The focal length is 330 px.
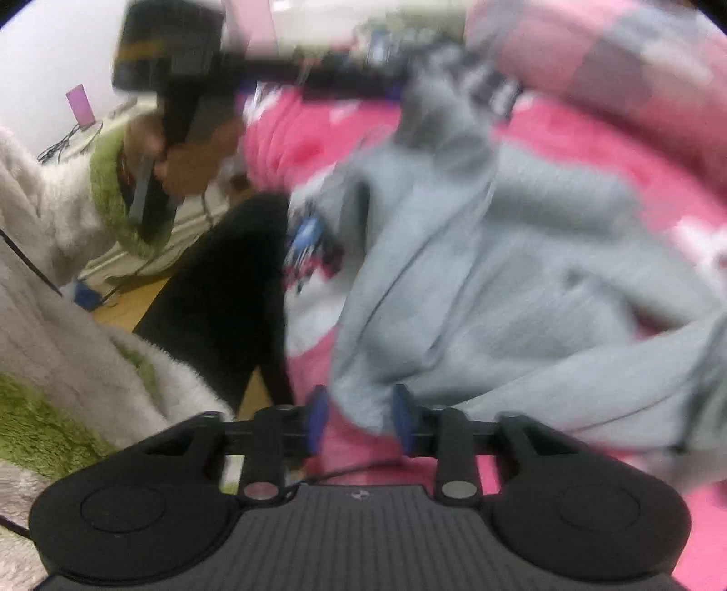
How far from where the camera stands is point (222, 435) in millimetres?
77

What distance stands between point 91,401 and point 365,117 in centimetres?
53.1

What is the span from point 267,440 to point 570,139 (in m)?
0.610

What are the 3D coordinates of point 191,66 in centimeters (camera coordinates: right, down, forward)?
(-9.6, -14.0, 13.7)

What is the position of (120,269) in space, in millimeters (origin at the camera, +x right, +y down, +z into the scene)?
(-805, -144, 926)

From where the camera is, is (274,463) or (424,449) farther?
(424,449)

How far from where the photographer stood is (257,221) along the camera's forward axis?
405mm

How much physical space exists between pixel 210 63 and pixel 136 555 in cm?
20.8

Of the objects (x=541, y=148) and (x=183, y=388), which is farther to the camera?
(x=541, y=148)

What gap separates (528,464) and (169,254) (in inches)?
44.81

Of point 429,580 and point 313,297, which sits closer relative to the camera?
point 429,580

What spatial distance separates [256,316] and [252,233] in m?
0.103

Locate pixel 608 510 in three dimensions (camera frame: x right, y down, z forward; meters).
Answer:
(0.047, 0.038, 0.043)

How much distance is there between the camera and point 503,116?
46.4 centimetres

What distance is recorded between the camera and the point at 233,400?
368 mm

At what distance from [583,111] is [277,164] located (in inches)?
23.24

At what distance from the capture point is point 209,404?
339 millimetres

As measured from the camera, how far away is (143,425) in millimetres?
272

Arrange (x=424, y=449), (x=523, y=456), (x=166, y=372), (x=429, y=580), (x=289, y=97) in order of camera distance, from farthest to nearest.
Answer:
1. (x=289, y=97)
2. (x=166, y=372)
3. (x=424, y=449)
4. (x=523, y=456)
5. (x=429, y=580)

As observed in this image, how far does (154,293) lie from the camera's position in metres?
0.997

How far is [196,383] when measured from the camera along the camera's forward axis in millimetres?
339

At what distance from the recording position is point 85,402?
0.783ft

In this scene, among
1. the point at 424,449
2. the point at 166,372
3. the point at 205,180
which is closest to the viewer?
the point at 424,449
